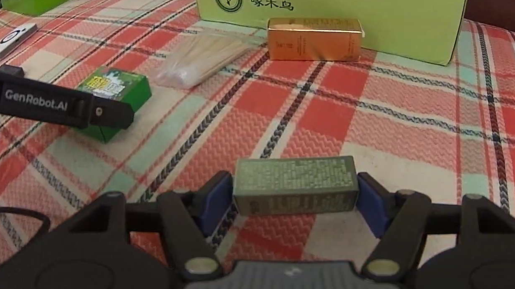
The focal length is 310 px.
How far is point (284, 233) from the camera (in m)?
0.14
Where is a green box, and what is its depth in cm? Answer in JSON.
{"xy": [410, 9], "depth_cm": 24.1}
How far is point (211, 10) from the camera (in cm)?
32.6
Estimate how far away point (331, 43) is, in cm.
25.7
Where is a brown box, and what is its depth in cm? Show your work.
Location: (324, 39)
Edges: (268, 38), (361, 40)
Size in the image = √((361 − 268)² + (40 − 38)²) = 93 px
Actual size ≈ 7.8 cm
Depth = focal length × actual size / size in the image = 310 × 7.8 / 93 = 26.0 cm
